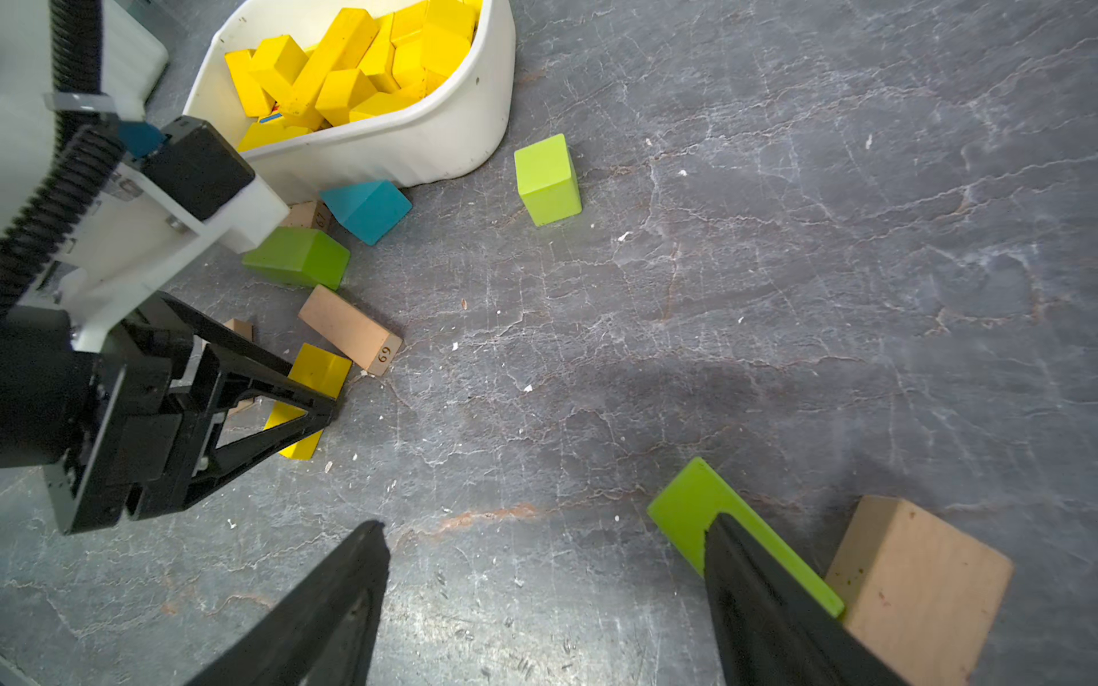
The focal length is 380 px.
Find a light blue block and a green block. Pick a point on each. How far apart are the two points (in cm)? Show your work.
Light blue block: pixel (372, 206), depth ≈ 25.2 cm
Green block: pixel (543, 160), depth ≈ 21.1 cm
Difference in the image plane ≈ 11.3 cm
Depth difference = 25.2 - 21.1 = 4.1 cm
Total distance = √(difference in the image plane² + depth difference²) = √(11.3² + 4.1²) = 12.0 cm
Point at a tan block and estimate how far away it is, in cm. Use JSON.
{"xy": [921, 582], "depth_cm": 11.8}
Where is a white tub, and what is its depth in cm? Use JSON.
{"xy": [432, 141], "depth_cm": 22.6}
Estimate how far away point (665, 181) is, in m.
0.219
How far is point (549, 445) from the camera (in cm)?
19.4
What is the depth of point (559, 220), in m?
0.233
